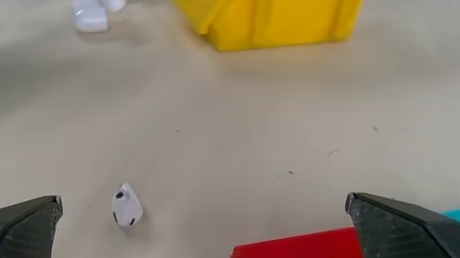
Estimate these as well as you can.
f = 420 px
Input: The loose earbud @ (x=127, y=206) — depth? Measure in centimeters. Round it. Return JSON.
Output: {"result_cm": 23}
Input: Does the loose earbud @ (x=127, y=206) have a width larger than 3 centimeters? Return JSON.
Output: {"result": false}
